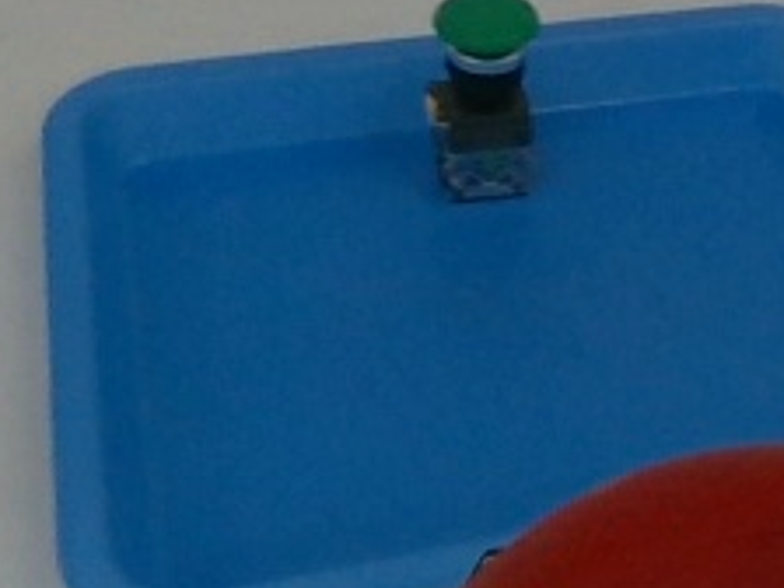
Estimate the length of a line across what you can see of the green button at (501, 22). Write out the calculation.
Real size ≈ 3.6 cm
Opposite edges: (435, 22), (537, 22)
Size in the image = 537 - 435 = 102 px
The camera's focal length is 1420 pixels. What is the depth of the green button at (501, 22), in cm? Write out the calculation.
Distance = focal length × real size / size in the image = 1420 × 3.6 / 102 = 50.1 cm
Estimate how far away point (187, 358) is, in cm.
47.3
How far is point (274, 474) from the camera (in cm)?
44.2
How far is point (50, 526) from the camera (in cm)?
42.6
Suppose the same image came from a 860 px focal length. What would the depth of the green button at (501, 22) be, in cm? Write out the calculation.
Distance = focal length × real size / size in the image = 860 × 3.6 / 102 = 30.4 cm
